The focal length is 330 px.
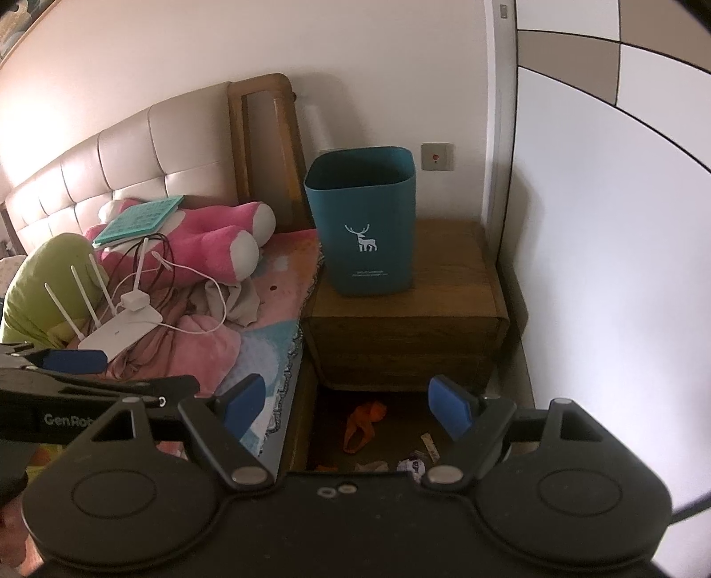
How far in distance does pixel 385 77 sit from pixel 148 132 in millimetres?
669

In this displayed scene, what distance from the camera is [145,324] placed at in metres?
0.597

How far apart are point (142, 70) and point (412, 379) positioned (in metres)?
1.255

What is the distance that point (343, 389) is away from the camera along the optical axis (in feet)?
3.351

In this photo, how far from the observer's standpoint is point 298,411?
0.821 meters

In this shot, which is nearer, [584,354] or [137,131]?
[584,354]

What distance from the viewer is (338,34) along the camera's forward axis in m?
0.600

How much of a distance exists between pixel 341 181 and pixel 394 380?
0.578 m

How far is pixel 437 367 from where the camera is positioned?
887 millimetres

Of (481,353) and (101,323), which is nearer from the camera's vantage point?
(101,323)

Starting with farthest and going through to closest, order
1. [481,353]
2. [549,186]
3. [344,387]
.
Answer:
1. [344,387]
2. [481,353]
3. [549,186]

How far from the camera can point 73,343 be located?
0.546 metres

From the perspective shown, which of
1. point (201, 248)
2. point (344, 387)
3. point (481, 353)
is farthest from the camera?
point (344, 387)

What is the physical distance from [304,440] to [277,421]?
0.203m

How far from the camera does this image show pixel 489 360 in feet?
2.754

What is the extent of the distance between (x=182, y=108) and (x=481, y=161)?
837mm

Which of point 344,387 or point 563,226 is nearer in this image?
point 563,226

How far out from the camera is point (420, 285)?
0.809m

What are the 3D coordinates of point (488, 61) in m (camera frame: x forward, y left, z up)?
(0.608, -0.331, 0.613)

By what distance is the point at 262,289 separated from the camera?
2.760ft

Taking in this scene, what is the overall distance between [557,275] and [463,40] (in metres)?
0.603

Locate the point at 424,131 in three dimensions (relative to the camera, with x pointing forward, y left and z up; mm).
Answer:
(784, -183, 468)

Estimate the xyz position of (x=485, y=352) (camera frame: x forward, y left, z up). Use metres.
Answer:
(0.817, -0.340, -0.122)
